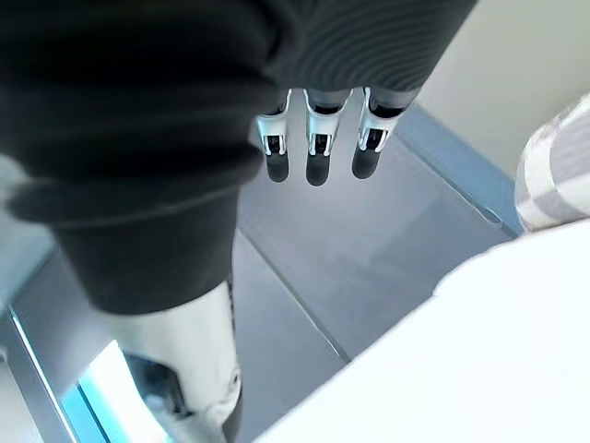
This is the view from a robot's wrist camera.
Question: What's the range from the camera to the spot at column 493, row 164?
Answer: The depth is 31.4 inches.

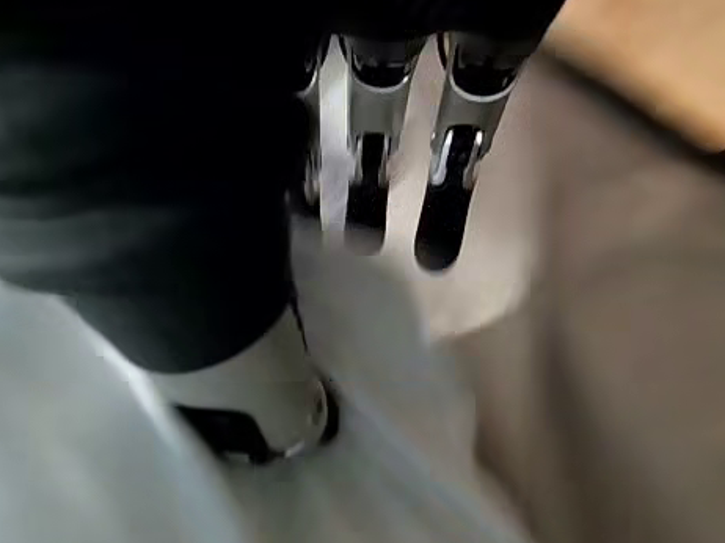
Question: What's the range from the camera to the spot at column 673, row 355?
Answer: The depth is 6.6 inches.

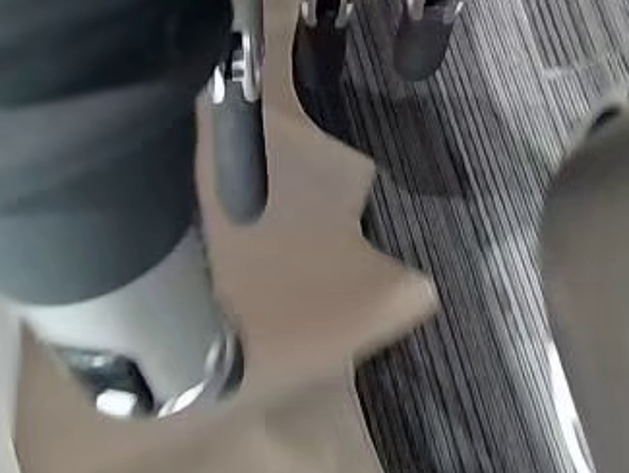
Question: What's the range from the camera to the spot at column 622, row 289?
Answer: The depth is 6.1 inches.

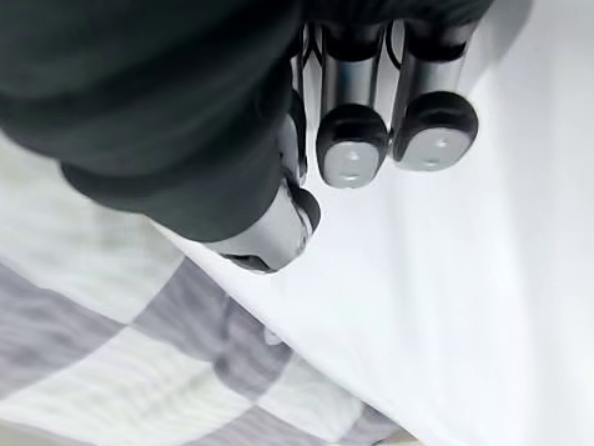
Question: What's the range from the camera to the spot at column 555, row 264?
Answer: The depth is 7.6 inches.

